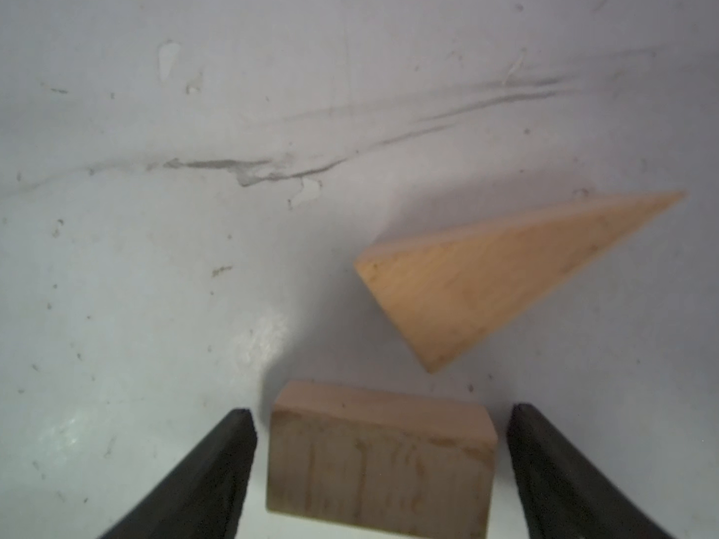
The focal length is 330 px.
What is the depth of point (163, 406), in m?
0.108
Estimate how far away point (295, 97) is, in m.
0.096
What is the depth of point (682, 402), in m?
0.093
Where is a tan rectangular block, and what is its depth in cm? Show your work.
Location: (384, 461)
Edge pixels: (269, 447), (493, 476)
Apparent size = √((493 - 269)² + (476 - 447)²) = 226 px
Physical size ≈ 5.8 cm
Distance from the camera = focal length · physical size / apparent size = 330 · 5.8 / 226 = 8.5 cm
